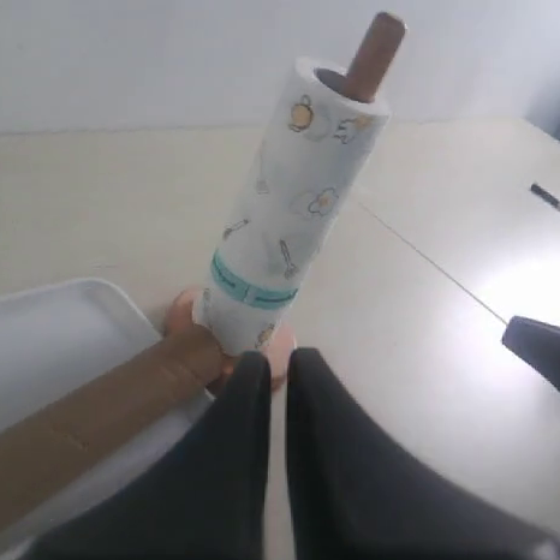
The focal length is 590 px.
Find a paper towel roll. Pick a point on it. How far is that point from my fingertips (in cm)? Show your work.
Where the fingertips would meet: pixel (287, 419), depth ≈ 12.0 cm
Paper towel roll: pixel (320, 138), depth ≈ 40.1 cm
Ahead = object depth - fingertip depth = 40.1 - 12.0 = 28.1 cm
Right of the fingertips ≈ 2.6 cm
Down from the fingertips ≈ -11.5 cm
Straight-line distance = √(ahead² + right² + down²) = √(28.1² + 2.6² + (-11.5)²) = 30.5 cm
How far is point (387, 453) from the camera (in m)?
0.08
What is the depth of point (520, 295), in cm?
89.4
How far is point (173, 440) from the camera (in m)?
0.45
